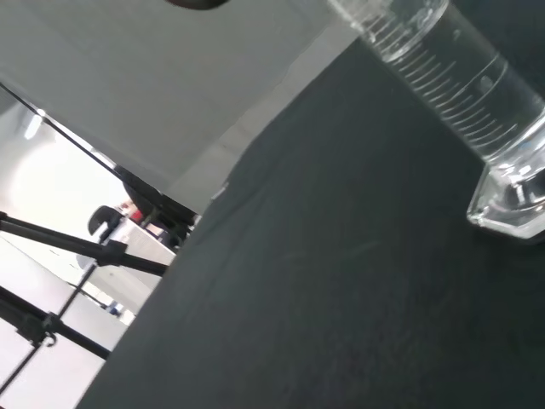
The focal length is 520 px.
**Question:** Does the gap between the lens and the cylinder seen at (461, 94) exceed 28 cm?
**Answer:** Nope.

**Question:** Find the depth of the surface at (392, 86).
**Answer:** It's roughly 43.6 cm from the lens.

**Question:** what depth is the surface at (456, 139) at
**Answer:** It's 26.7 cm away.

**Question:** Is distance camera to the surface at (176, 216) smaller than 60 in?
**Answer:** Nope.

